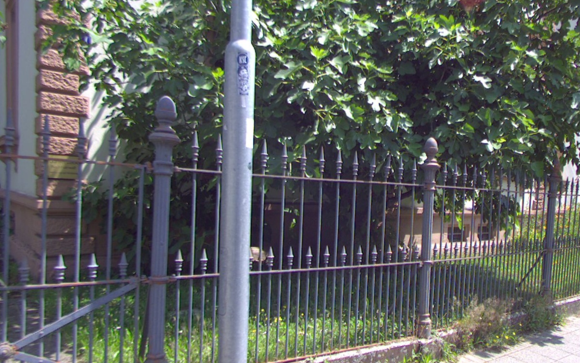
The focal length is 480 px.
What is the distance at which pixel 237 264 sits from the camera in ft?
21.7

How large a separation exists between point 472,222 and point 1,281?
7710 millimetres

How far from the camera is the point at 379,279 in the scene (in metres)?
5.47

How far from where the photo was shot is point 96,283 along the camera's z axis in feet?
18.2

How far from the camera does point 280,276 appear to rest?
571 centimetres

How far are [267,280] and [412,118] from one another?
234 cm

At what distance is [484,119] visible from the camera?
4.35 m

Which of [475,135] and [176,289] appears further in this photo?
[176,289]

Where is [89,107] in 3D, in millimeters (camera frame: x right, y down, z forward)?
(-2359, -839, 6140)

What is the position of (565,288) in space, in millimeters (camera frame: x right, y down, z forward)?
(3006, 1116, 4919)

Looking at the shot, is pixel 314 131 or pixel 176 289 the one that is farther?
pixel 176 289

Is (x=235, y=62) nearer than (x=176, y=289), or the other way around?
(x=235, y=62)

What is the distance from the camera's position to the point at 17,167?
231 cm

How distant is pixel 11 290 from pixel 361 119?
4.07 meters

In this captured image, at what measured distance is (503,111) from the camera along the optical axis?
14.8 ft

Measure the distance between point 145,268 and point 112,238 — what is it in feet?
13.1

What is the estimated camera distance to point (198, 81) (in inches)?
166

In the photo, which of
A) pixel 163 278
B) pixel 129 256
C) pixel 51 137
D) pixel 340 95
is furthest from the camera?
pixel 163 278

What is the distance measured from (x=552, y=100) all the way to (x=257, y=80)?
3.59 m

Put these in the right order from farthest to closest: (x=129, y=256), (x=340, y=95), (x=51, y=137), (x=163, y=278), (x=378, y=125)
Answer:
(x=163, y=278)
(x=378, y=125)
(x=340, y=95)
(x=129, y=256)
(x=51, y=137)

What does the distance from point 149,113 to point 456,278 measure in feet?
14.2

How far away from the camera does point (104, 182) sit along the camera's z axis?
20.1 feet

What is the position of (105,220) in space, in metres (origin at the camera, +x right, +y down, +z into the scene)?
(-2.09, 0.44, 5.78)
